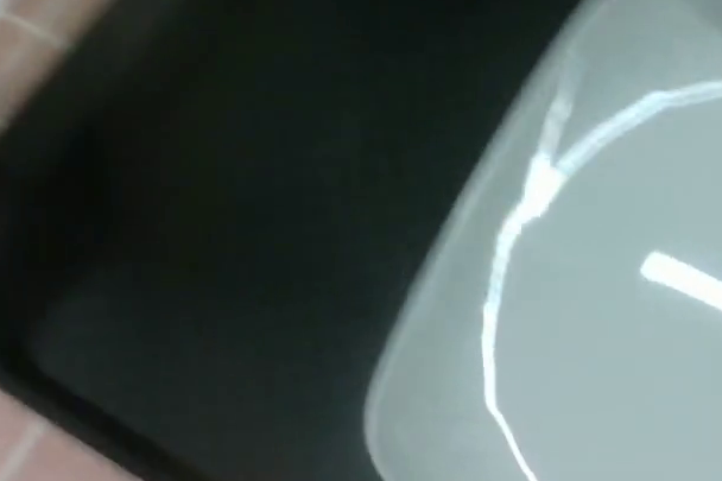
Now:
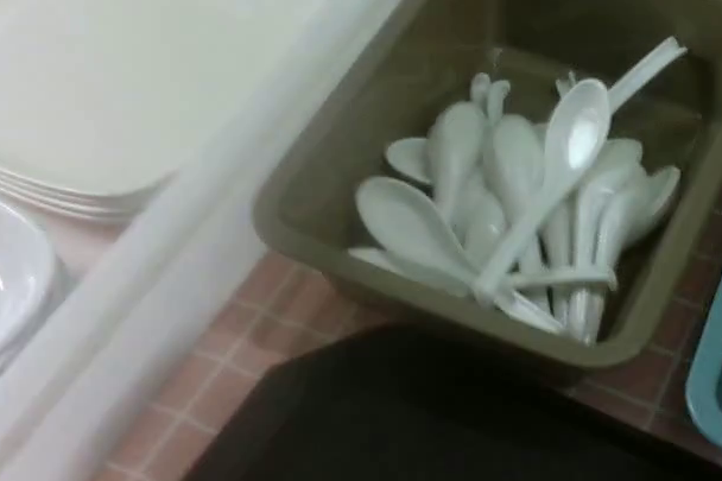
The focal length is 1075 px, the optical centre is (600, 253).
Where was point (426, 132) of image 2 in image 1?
out of view
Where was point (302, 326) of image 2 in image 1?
out of view
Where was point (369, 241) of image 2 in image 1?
out of view
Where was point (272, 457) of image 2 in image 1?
out of view
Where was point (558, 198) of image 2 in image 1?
out of view
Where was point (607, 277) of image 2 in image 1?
out of view
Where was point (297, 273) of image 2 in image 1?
out of view
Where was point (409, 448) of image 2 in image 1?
out of view
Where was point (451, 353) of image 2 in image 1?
out of view
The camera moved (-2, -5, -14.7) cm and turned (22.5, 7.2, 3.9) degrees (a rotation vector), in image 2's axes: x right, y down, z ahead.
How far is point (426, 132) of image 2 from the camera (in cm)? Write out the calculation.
Same point in image 1: out of view, so can't triangulate
Depth by eye ≈ 69.8 cm
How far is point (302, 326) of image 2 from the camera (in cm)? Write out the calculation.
Same point in image 1: out of view, so can't triangulate
Depth by eye ≈ 63.1 cm
